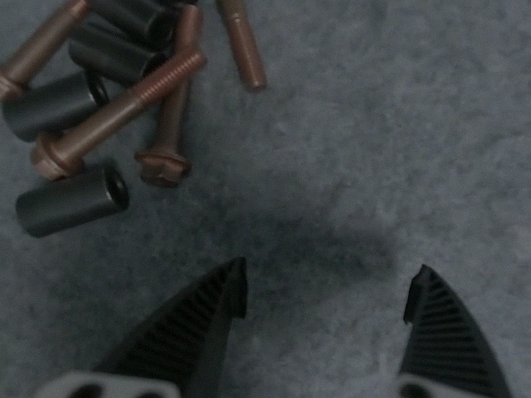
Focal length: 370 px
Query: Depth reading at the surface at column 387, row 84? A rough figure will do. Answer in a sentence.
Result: From the lens, the surface at column 387, row 84 is about 143 millimetres away.
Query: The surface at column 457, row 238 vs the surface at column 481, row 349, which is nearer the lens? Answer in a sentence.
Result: Depth-wise, of the surface at column 457, row 238 and the surface at column 481, row 349, the nearer is the surface at column 481, row 349.
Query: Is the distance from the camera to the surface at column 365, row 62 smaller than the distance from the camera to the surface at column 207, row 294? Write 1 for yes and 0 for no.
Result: 0
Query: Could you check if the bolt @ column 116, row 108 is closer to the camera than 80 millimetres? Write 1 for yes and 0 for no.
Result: 0
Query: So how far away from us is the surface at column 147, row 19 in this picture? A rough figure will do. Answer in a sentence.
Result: The surface at column 147, row 19 is at a depth of 139 millimetres.
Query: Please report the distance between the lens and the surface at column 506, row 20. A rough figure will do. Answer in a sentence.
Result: In camera coordinates, the surface at column 506, row 20 has a depth of 144 millimetres.
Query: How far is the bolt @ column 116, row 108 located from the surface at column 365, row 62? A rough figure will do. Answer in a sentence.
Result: Going straight from the bolt @ column 116, row 108 to the surface at column 365, row 62 covers 94 millimetres.
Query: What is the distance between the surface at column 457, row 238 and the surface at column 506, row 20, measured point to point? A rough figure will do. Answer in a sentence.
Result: The segment joining the surface at column 457, row 238 and the surface at column 506, row 20 has a length of 88 millimetres.
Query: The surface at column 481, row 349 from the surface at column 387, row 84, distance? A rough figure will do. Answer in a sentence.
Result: Measured point to point, the surface at column 481, row 349 and the surface at column 387, row 84 are 98 millimetres apart.
